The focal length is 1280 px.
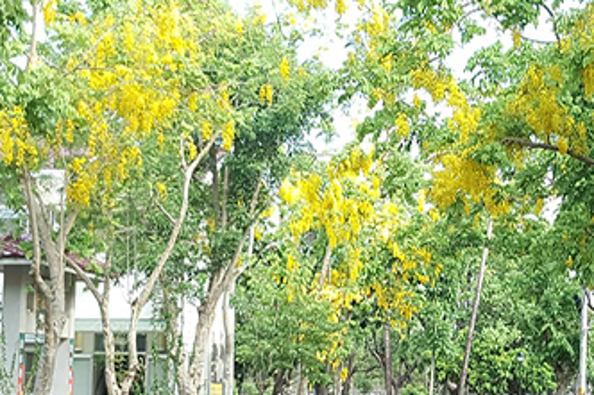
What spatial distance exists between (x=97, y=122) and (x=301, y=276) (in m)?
10.0

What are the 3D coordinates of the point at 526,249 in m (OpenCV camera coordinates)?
(3.77, 0.85, 20.79)

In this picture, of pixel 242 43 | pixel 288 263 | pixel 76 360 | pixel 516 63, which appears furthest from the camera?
pixel 76 360

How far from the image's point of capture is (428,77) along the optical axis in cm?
1417

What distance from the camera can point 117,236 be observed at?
800 inches

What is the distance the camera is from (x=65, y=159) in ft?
55.4

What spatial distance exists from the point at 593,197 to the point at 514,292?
112 ft

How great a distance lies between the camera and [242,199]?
24.8 m

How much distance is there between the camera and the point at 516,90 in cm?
1436

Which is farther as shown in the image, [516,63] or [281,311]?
[281,311]

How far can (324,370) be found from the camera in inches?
1365

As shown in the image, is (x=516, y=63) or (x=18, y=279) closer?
(x=516, y=63)

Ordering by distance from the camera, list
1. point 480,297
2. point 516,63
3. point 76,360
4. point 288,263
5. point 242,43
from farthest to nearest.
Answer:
1. point 480,297
2. point 76,360
3. point 288,263
4. point 242,43
5. point 516,63

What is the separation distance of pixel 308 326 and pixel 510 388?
1352 inches

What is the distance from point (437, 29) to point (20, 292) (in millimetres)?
11022

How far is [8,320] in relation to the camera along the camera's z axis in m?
22.3

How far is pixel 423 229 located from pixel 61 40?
1325cm

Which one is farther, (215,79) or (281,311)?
(281,311)

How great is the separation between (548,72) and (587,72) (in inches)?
18.2

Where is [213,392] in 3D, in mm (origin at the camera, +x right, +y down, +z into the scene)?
(-1983, 4670, 30971)

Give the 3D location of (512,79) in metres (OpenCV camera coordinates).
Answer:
(2.76, -1.51, 16.22)

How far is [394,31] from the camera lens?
47.5 feet

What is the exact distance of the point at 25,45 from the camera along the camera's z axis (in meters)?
15.9
